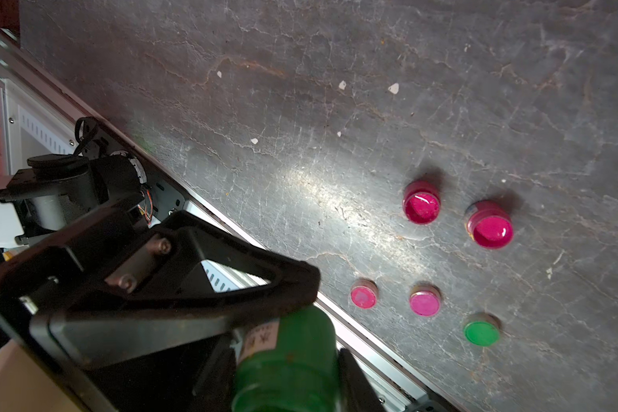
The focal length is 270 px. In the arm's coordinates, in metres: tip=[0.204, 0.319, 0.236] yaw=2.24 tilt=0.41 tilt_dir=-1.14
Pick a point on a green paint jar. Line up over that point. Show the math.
Green paint jar: at (283, 390)
Going straight down, the gripper lands at: (290, 366)
Error right in the picture ~ 0.005 m (as if seen from straight overhead; perspective puts the point's pixel left of the landing spot)
Error up in the picture ~ 0.015 m (as if seen from straight overhead; perspective puts the point's pixel below the landing spot)
Picture right, in the arm's axes = (cos(yaw), sin(yaw)) = (cos(2.24), sin(2.24)) = (-0.620, 0.784)
Picture up, in the arm's axes = (-sin(yaw), cos(yaw)) = (-0.784, -0.620)
Move = error right * picture right + error up * picture up = 0.005 * (-0.620, 0.784) + 0.015 * (-0.784, -0.620) = (-0.015, -0.005) m
Goal = tip + move = (0.204, 0.319) + (-0.015, -0.005) = (0.189, 0.314) m
Distance to move = sqrt((-0.015)**2 + (-0.005)**2) = 0.016 m
Lined up before the move (within 0.02 m)? 0.016 < 0.02, so yes
